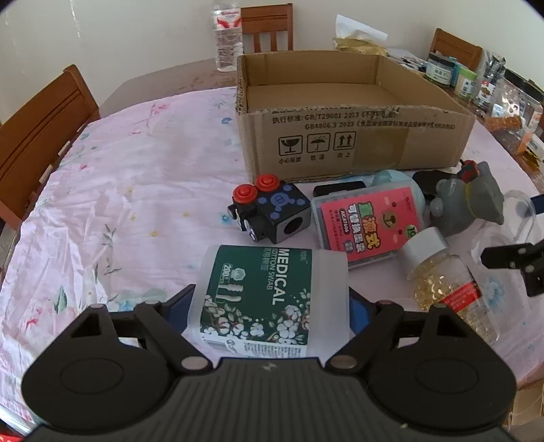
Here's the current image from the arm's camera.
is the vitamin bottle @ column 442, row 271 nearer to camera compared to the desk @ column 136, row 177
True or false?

True

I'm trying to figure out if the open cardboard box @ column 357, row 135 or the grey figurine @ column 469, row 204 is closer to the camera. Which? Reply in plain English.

That would be the grey figurine.

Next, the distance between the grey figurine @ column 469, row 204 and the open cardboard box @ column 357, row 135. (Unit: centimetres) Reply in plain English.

11.0 centimeters or so.

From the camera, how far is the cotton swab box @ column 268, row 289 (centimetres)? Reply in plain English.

Roughly 12.4 centimeters.

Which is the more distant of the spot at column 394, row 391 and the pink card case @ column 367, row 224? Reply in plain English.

The pink card case @ column 367, row 224 is farther.

